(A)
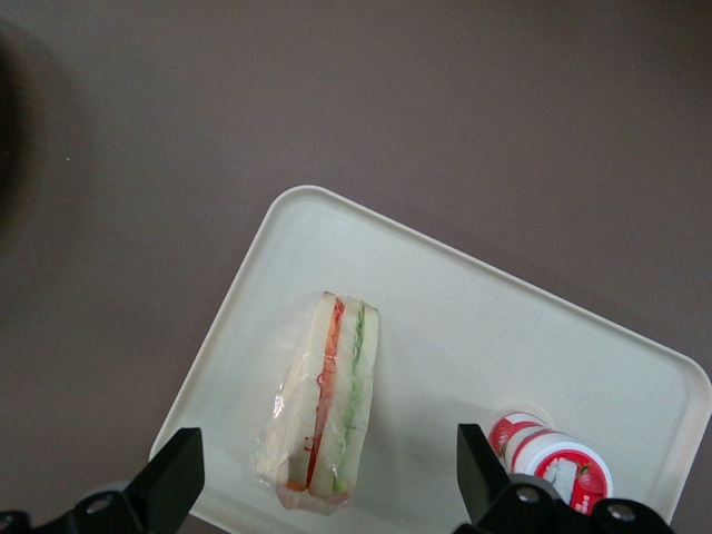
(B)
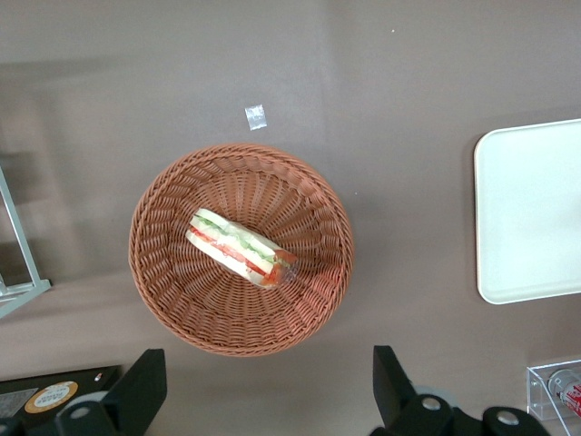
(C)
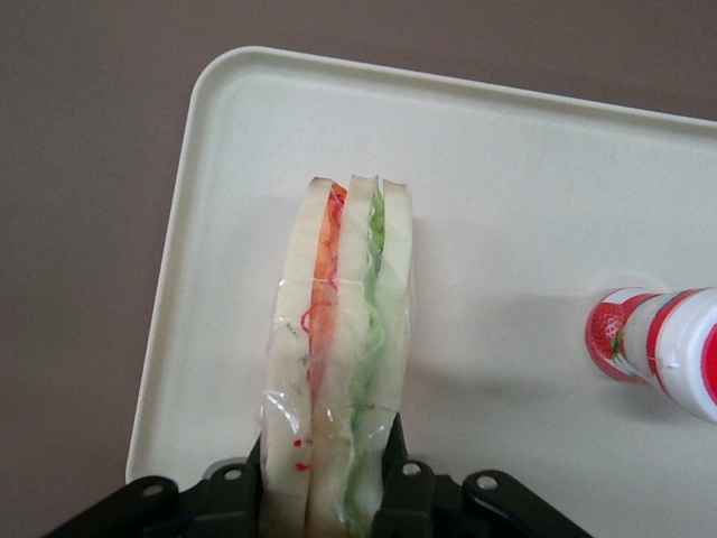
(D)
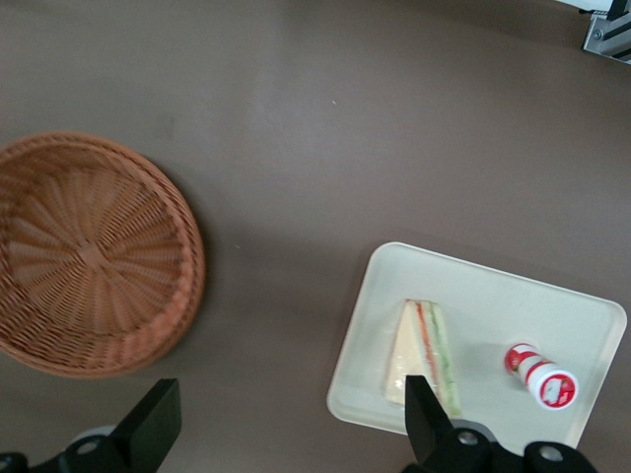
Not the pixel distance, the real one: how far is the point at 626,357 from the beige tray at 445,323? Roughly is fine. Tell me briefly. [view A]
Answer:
Estimated: 144 millimeters.
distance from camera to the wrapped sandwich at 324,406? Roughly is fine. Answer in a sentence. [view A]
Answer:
That's 246 millimeters.
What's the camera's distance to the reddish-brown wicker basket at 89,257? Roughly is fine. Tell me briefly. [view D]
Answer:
About 495 millimeters from the camera.
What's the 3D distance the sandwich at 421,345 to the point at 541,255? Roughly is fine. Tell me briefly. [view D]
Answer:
approx 206 millimeters
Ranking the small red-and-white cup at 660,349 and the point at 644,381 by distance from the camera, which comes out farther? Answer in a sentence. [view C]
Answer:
The farther one is the point at 644,381.
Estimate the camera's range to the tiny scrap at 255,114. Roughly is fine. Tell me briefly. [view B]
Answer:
485 millimeters or so.
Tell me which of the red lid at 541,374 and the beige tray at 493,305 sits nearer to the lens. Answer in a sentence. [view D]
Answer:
The closer one is the red lid.
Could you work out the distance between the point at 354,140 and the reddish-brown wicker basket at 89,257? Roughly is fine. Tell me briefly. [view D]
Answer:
376 millimeters
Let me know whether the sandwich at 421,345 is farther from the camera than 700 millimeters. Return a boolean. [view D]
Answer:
false
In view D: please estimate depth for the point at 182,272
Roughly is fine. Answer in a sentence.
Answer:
It's roughly 472 millimeters from the lens.
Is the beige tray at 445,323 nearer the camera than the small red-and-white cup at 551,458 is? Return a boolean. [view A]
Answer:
false
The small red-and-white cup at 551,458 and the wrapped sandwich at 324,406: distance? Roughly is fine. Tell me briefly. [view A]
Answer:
128 millimeters
